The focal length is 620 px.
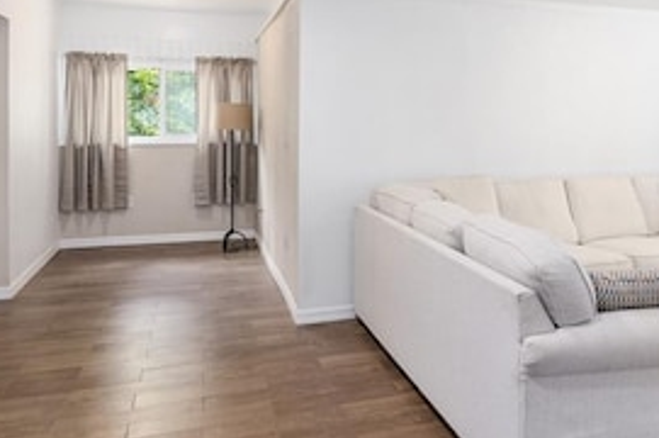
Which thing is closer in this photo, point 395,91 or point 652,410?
point 652,410

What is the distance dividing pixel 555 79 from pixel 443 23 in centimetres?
108

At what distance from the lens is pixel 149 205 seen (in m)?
7.20

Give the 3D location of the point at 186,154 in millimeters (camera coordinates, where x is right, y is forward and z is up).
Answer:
(-1523, 7186, 771)

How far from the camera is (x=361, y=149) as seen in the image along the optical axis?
172 inches

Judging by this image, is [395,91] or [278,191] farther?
[278,191]

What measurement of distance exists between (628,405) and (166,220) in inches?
231

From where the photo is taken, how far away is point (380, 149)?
173 inches

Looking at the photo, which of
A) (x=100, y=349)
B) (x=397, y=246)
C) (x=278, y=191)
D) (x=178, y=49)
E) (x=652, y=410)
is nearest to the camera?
(x=652, y=410)

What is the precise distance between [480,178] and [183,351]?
85.7 inches

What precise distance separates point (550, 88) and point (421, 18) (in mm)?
1238

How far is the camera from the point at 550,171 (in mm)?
4787

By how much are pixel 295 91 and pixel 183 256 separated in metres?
2.74

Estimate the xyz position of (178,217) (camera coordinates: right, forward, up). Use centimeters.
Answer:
(-159, 729, 8)

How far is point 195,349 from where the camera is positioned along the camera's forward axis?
3.99m

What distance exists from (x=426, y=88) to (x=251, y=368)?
2209 millimetres

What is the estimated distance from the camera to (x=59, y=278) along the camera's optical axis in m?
5.80

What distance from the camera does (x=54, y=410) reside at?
332cm

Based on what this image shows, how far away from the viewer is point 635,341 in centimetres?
206

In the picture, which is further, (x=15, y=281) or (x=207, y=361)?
(x=15, y=281)

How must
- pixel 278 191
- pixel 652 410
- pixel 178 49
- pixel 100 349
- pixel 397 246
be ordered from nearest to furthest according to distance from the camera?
pixel 652 410 → pixel 397 246 → pixel 100 349 → pixel 278 191 → pixel 178 49

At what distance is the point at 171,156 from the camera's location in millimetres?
7165

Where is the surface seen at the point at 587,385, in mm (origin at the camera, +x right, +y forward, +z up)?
(895, 2102, -562)
